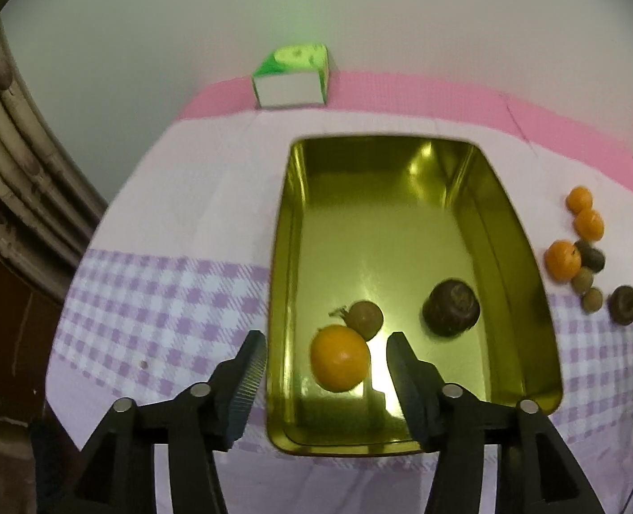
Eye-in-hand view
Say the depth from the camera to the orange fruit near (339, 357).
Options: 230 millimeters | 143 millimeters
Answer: 143 millimeters
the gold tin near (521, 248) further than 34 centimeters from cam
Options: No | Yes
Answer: No
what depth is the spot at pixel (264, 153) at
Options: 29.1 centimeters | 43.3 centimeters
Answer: 29.1 centimeters
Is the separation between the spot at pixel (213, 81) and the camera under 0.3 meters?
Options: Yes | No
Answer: No
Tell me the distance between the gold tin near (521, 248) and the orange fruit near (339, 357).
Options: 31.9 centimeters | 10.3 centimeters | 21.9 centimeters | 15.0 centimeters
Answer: 15.0 centimeters
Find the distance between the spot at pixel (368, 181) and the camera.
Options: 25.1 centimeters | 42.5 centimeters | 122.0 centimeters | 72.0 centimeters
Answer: 25.1 centimeters
